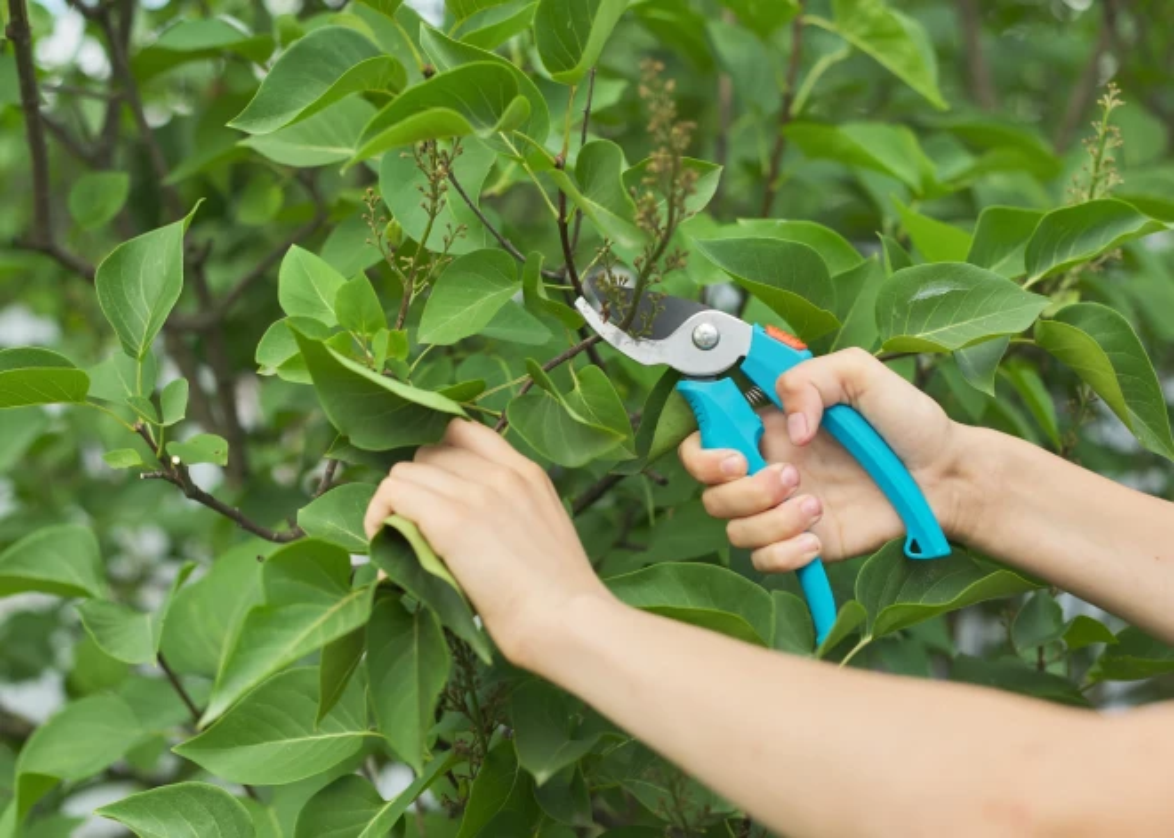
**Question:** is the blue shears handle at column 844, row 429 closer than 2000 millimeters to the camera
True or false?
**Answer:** true

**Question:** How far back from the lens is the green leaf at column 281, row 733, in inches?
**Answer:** 35.8 inches

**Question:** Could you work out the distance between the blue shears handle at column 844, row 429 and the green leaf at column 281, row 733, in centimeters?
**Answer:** 30.5 centimeters

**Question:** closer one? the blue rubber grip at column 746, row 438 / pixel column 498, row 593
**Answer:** pixel column 498, row 593

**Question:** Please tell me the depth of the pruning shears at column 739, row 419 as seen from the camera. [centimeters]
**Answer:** 91.3 centimeters

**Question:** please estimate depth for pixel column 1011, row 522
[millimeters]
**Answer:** 970 millimeters

